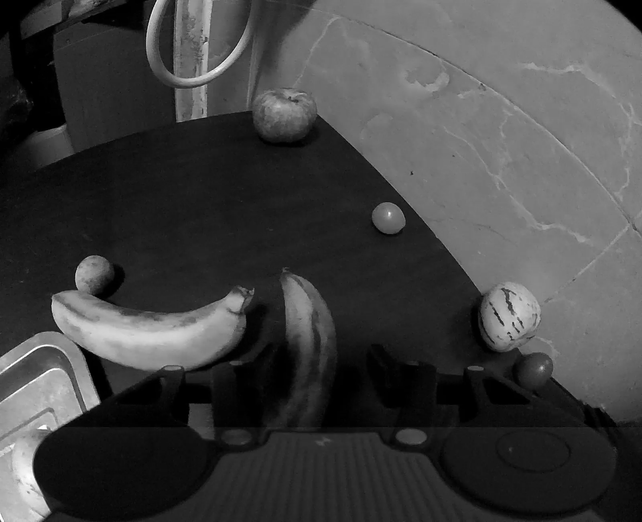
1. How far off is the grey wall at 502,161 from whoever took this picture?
18.6 cm
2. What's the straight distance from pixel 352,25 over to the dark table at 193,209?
26.5 cm
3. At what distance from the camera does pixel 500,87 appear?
15.9 cm
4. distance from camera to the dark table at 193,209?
22.2 cm
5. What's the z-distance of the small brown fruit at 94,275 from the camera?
14.8 cm
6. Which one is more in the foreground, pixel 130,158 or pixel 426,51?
Pixel 426,51
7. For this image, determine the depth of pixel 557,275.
17.4 cm
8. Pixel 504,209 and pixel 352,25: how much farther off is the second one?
4.4 cm
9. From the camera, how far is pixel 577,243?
15.3 cm
